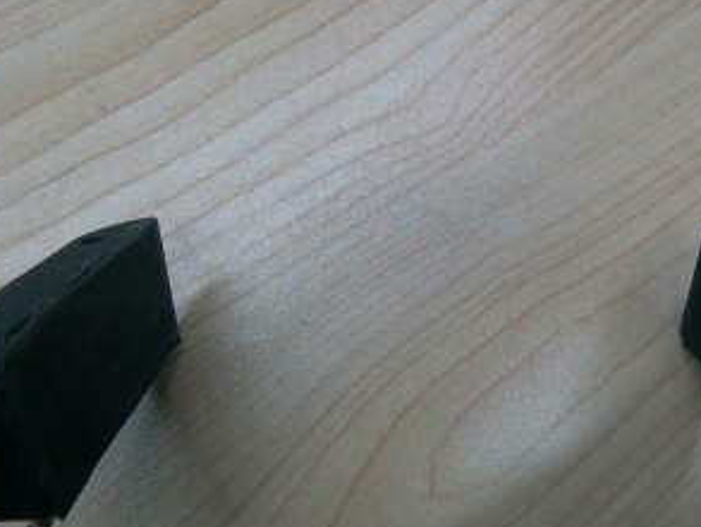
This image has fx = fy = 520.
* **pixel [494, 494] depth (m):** 0.085
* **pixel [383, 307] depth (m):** 0.098
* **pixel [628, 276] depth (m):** 0.096
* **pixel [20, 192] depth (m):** 0.112
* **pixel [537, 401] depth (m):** 0.090
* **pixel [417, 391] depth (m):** 0.092
